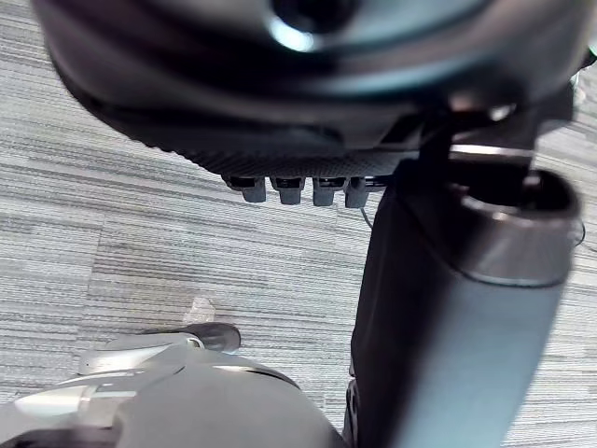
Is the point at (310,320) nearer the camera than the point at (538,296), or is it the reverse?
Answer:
point at (538,296)
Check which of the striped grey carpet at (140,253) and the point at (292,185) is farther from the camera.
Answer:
striped grey carpet at (140,253)
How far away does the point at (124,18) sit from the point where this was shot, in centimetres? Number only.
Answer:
4.1
